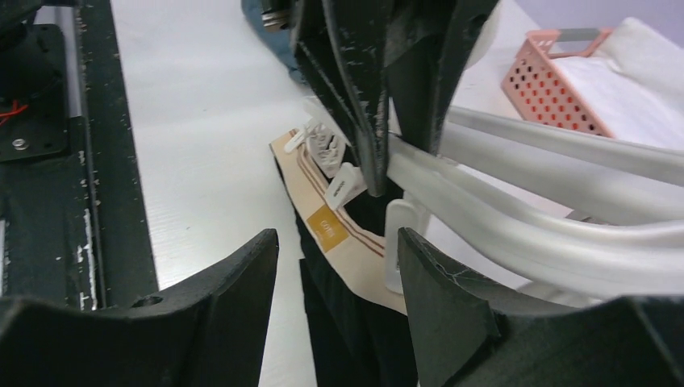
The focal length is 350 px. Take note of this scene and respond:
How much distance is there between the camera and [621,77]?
48.9cm

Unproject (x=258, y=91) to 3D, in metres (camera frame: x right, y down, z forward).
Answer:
(-0.102, -0.129, 0.433)

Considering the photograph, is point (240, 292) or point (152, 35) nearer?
point (240, 292)

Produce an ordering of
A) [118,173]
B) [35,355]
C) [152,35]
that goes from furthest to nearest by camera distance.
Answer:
[152,35] > [118,173] > [35,355]

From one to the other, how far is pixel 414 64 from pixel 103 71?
42.2cm

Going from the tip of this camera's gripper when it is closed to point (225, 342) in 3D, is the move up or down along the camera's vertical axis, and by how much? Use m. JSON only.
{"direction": "down", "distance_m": 0.018}

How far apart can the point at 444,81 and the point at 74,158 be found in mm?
366

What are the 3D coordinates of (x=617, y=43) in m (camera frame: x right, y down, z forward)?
(0.400, -0.218, 0.498)

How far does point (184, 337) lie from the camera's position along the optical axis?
61 millimetres

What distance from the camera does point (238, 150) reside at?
384mm

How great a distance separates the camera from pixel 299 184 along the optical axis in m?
0.332

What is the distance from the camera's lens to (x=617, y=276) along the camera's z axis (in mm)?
78

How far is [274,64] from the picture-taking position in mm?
462

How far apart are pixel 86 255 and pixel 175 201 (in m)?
0.084

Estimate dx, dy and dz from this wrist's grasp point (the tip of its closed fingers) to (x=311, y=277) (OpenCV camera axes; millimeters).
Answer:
(-25, 60, 173)

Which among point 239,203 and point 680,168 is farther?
point 239,203

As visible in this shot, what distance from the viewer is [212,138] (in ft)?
1.263

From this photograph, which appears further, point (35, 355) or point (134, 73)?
point (134, 73)

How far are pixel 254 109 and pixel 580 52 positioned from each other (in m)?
0.490

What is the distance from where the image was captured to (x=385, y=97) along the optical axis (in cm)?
13.2

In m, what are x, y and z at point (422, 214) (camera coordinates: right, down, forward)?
(0.034, 0.008, 0.145)

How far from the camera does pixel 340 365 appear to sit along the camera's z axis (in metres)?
0.289

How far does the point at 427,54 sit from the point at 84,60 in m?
0.453

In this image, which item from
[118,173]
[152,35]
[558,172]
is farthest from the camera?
[152,35]

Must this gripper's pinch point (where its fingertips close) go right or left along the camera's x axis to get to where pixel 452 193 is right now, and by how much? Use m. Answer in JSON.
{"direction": "right", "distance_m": 0.039}

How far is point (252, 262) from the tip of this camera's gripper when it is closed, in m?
0.051
